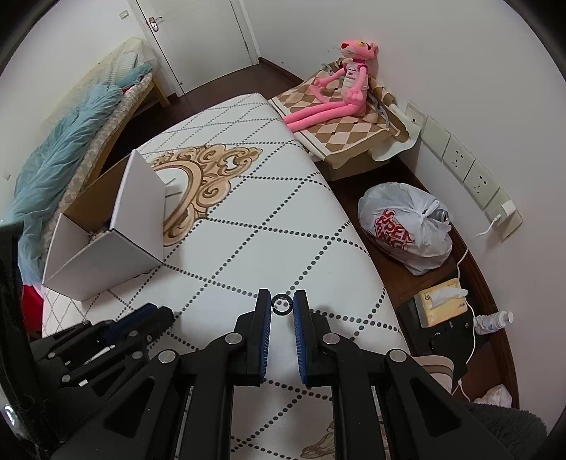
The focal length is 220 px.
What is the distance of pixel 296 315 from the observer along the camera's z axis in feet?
0.336

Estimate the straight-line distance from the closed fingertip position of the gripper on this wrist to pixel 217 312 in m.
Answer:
0.062

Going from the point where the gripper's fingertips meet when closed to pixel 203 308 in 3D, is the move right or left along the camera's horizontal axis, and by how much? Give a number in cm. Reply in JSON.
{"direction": "left", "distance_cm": 6.4}

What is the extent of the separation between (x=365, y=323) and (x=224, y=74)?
2.508 metres

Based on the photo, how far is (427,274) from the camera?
1.689 feet

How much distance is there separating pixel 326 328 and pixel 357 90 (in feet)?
2.007

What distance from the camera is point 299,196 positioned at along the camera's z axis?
0.635 ft

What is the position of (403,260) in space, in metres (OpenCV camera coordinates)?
(0.320, 0.053, 0.506)

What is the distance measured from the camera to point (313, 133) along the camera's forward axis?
59.2 centimetres

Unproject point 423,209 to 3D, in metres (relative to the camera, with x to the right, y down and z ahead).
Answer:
(0.342, -0.074, 0.441)

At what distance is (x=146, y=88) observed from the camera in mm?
1153

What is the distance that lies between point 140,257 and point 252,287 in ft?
0.361

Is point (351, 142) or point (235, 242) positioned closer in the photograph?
point (235, 242)

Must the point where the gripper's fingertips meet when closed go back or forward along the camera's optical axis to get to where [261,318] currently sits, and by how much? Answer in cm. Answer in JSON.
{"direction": "back", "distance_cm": 3.7}

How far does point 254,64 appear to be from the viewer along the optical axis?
5.748 feet

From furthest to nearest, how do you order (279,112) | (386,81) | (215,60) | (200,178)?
1. (215,60)
2. (279,112)
3. (386,81)
4. (200,178)

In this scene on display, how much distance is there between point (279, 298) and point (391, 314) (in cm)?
7.9

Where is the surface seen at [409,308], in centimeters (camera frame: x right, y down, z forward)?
(32.8, 17.3, 47.1)

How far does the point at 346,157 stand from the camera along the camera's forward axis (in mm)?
535

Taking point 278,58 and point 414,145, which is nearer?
point 414,145

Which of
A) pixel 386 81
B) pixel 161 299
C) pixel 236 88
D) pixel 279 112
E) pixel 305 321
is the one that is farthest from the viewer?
pixel 236 88

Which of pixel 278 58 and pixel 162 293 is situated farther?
pixel 278 58

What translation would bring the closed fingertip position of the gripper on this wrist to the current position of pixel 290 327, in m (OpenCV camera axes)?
(0.005, 0.023, 0.014)

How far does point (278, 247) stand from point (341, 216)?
5.9cm

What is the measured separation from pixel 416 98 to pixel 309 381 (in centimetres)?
65.9

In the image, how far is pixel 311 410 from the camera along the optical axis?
0.111 m

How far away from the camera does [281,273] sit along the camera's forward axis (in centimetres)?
16.4
